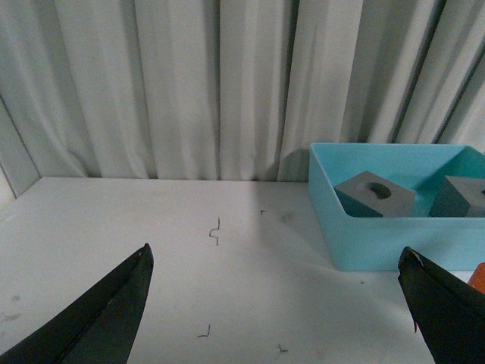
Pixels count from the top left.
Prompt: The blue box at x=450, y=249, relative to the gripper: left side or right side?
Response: right

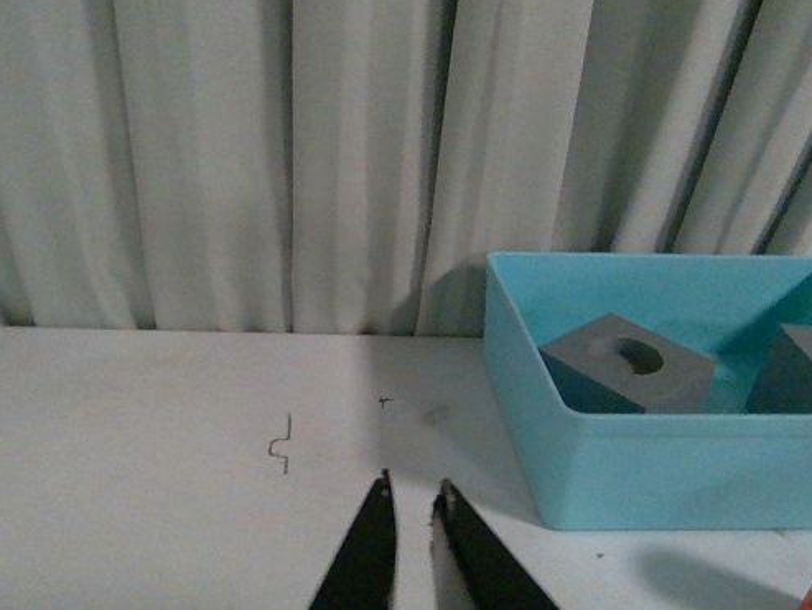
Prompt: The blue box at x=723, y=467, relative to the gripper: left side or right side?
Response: right

